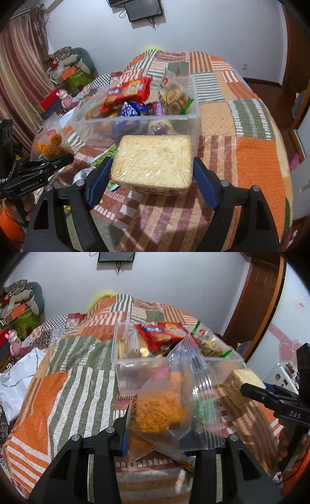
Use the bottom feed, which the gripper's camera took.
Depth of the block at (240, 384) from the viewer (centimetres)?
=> 14 cm
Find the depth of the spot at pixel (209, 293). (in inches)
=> 53 in
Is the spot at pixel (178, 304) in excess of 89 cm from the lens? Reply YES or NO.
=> YES
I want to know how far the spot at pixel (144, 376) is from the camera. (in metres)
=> 0.17 m
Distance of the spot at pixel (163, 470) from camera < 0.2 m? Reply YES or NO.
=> YES
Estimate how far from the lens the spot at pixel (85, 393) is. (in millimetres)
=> 181 mm
